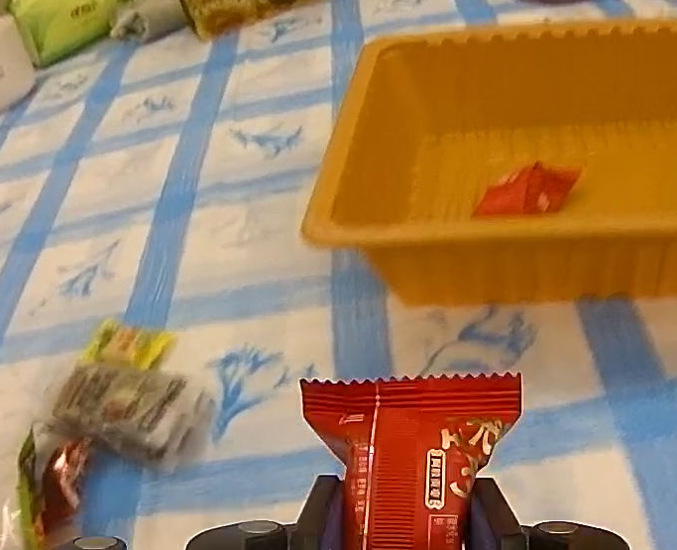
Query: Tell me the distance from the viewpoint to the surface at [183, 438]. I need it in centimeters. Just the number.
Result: 33.5
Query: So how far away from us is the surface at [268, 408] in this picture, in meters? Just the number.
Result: 0.337
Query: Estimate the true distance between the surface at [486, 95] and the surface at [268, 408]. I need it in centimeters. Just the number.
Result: 24.8
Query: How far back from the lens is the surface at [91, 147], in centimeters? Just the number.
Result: 59.1
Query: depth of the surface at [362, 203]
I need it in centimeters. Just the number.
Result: 36.6
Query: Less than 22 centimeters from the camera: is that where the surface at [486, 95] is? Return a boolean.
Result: false
